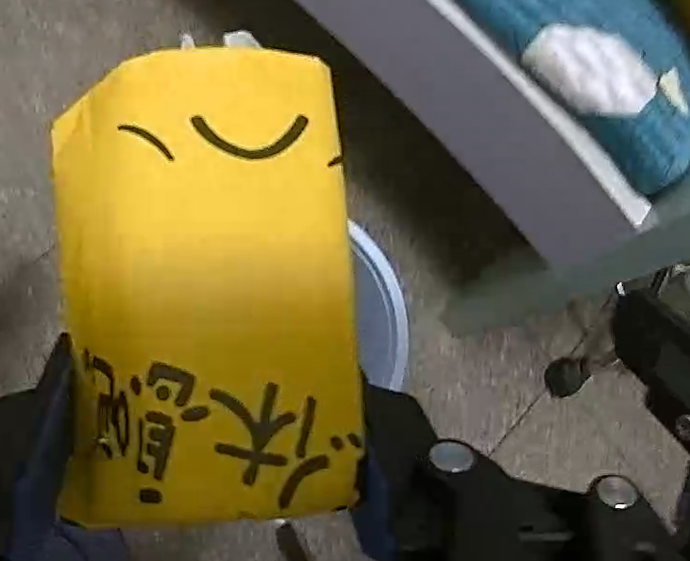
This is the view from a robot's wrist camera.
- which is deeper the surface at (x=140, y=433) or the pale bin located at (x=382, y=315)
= pale bin located at (x=382, y=315)
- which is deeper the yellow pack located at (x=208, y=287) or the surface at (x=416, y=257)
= surface at (x=416, y=257)
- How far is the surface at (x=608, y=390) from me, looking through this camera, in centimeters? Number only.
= 82.7
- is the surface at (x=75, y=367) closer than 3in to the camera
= no
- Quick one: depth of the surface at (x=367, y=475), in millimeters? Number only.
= 89
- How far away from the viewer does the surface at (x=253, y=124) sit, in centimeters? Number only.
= 9.0
